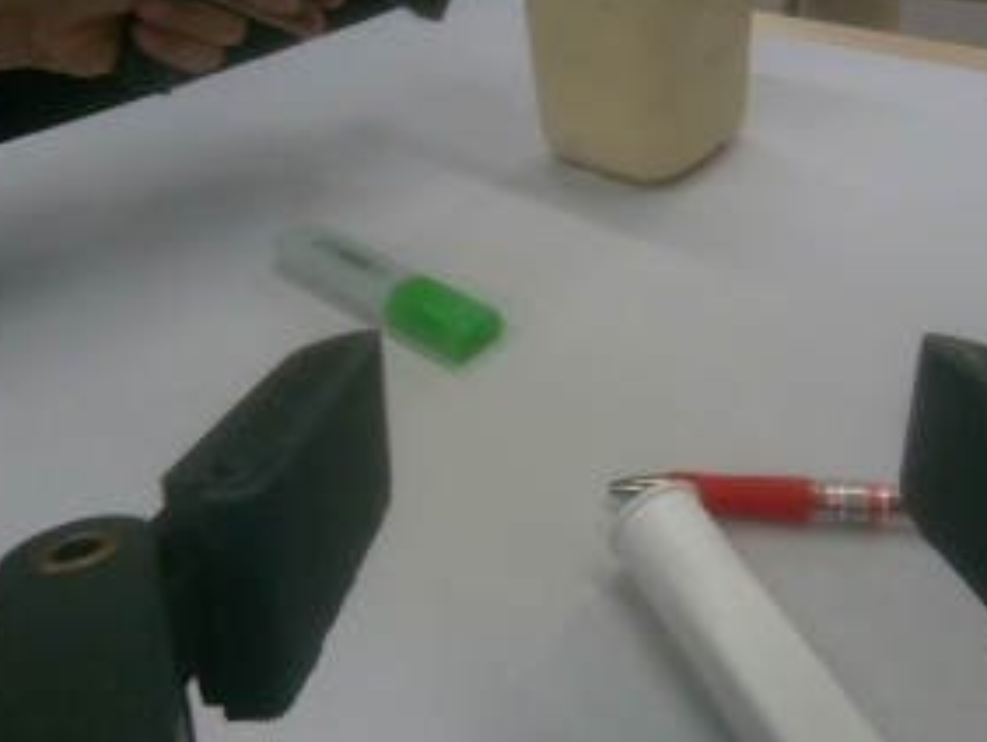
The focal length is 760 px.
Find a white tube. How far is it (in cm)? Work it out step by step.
Pixel: (785, 705)
Endpoints: (695, 668), (776, 607)
Size in the image = √((776 - 695)² + (668 - 607)²) = 101 px
Real size ≈ 2.2 cm
Distance = focal length × real size / size in the image = 760 × 2.2 / 101 = 16.6 cm
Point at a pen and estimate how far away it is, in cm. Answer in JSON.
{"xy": [743, 495], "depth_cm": 20.5}
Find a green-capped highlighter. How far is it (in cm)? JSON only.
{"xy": [425, 309], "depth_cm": 27.6}
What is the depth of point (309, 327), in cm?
29.5
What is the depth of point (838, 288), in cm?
28.6
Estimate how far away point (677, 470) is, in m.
0.225
